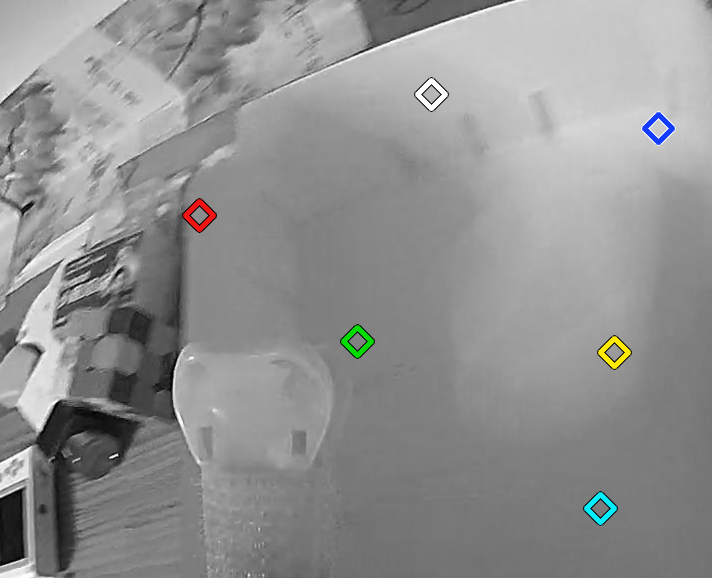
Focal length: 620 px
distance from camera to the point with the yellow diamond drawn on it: 25.2 centimetres
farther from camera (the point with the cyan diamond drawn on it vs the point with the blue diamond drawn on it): the point with the blue diamond drawn on it
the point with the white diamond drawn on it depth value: 29.6 centimetres
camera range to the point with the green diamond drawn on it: 30.8 centimetres
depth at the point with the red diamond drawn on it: 30.6 centimetres
